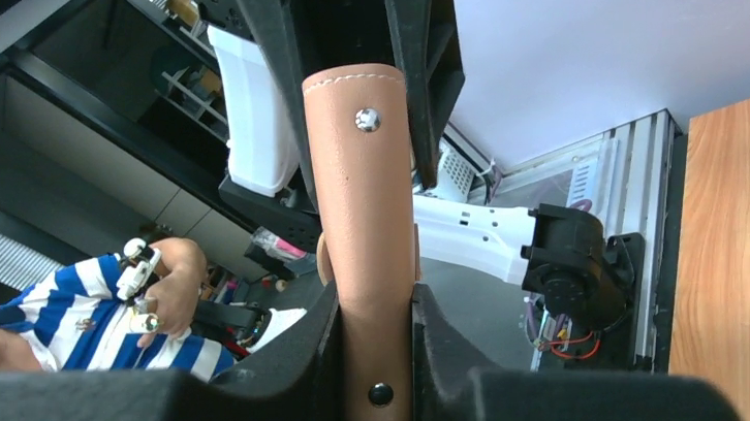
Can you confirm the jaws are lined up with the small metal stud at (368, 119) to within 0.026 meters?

nope

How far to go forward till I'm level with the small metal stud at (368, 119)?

0.014 meters

